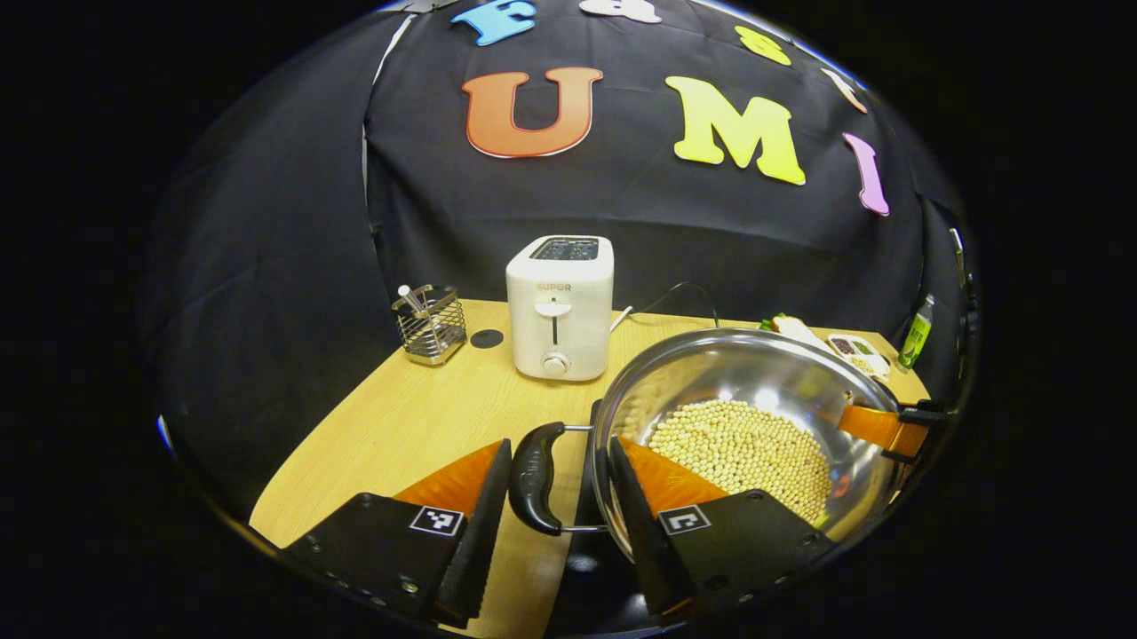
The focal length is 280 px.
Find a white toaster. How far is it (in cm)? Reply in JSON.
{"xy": [558, 273], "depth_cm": 26.9}
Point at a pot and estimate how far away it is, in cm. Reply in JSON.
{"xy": [748, 365], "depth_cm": 23.6}
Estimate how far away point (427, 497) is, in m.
0.079
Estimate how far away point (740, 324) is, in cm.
49.7
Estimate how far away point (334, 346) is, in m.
0.497
